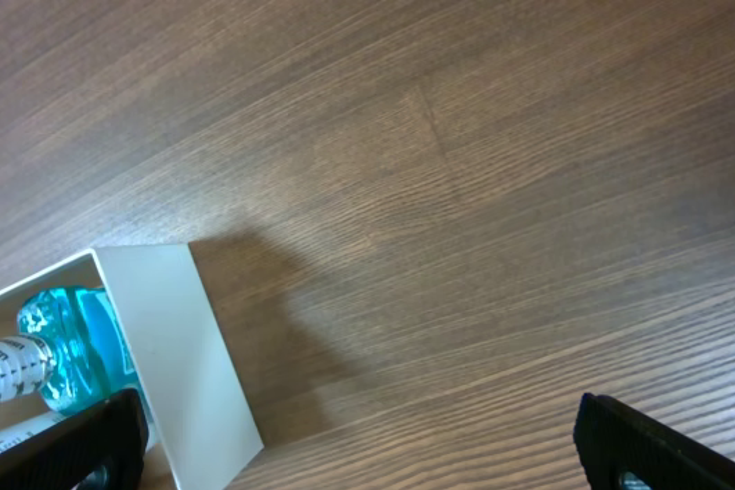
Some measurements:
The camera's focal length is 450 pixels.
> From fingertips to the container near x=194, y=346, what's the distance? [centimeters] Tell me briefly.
28.0 centimeters.
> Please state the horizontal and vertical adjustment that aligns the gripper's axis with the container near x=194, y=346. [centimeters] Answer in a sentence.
Move 13.5 centimeters to the left and 13.7 centimeters down.
